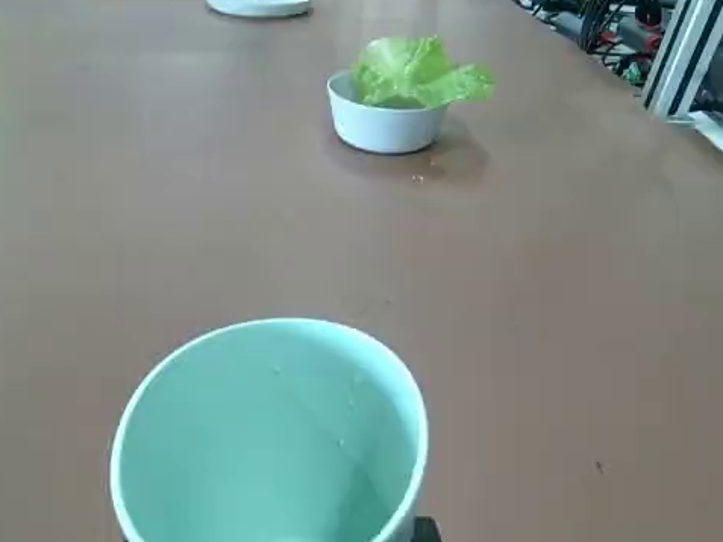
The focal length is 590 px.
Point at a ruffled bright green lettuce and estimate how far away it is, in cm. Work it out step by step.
Position in the image: (399, 71)
Endpoints: (352, 71), (488, 71)
Span in the image = 488 - 352 = 136 px
True span ≈ 13.3 cm
Distance = focal length × true span / span in the image = 590 × 13.3 / 136 = 57.7 cm
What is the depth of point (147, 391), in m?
0.132
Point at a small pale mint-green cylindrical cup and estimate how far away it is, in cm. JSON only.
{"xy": [270, 453], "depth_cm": 16.1}
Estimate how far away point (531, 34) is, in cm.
92.5
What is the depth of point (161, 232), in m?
0.433
